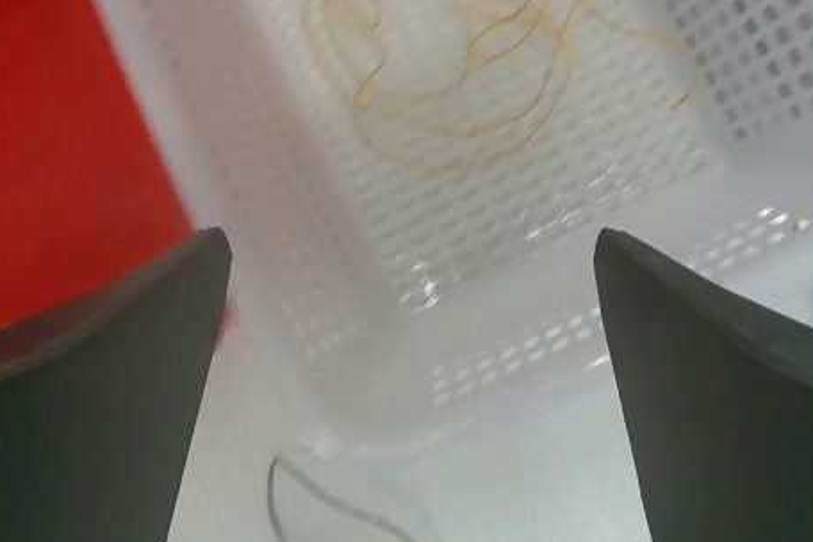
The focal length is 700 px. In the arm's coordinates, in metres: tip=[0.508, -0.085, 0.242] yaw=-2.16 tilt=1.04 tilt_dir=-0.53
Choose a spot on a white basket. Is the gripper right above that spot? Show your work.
White basket: pixel (419, 300)
Where the gripper would land: (455, 267)
Error right in the picture ≈ -0.019 m
Error up in the picture ≈ -0.018 m
Picture right, in the arm's axes = (cos(yaw), sin(yaw)) = (cos(-2.16), sin(-2.16)) = (-0.556, -0.831)
Picture up, in the arm's axes = (-sin(yaw), cos(yaw)) = (0.831, -0.556)
Move = error right · picture right + error up · picture up = -0.019 · (-0.556, -0.831) + (-0.018) · (0.831, -0.556) = (-0.004, 0.026) m
Goal = tip + move = (0.508, -0.085) + (-0.004, 0.026) = (0.504, -0.059) m
Distance to move = √((-0.004)² + 0.026²) = 0.026 m
Lined up (within 0.02 m)? 0.026 ≥ 0.02, so no
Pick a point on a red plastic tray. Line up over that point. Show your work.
Red plastic tray: pixel (4, 182)
Where the gripper would land: (455, 267)
Error right in the picture ≈ -0.266 m
Error up in the picture ≈ 0.051 m
Picture right, in the arm's axes = (cos(yaw), sin(yaw)) = (cos(-2.16), sin(-2.16)) = (-0.556, -0.831)
Picture up, in the arm's axes = (-sin(yaw), cos(yaw)) = (0.831, -0.556)
Move = error right · picture right + error up · picture up = -0.266 · (-0.556, -0.831) + 0.051 · (0.831, -0.556) = (0.190, 0.193) m
Goal = tip + move = (0.508, -0.085) + (0.190, 0.193) = (0.698, 0.108) m
Distance to move = √(0.190² + 0.193²) = 0.271 m
Lined up before moving (within 0.02 m)? 0.271 ≥ 0.02, so no
